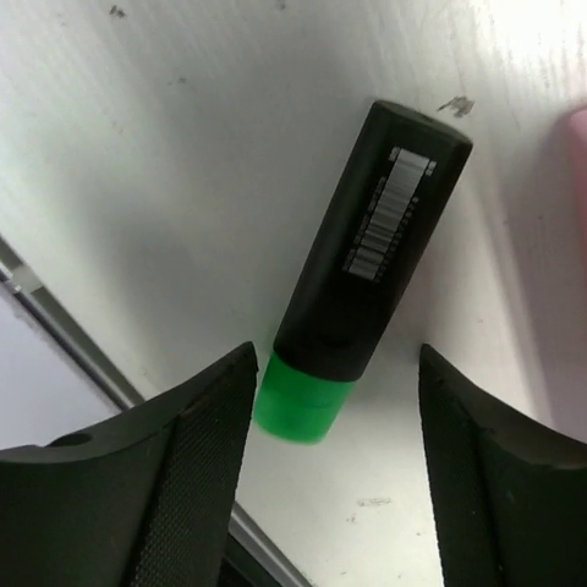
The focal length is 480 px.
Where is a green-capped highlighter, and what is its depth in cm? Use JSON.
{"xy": [409, 158], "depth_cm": 10.2}
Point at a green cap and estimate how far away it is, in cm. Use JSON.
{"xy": [297, 404], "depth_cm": 14.0}
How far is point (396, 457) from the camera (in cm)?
18.1
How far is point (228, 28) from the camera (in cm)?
9.9
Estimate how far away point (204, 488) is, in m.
0.10
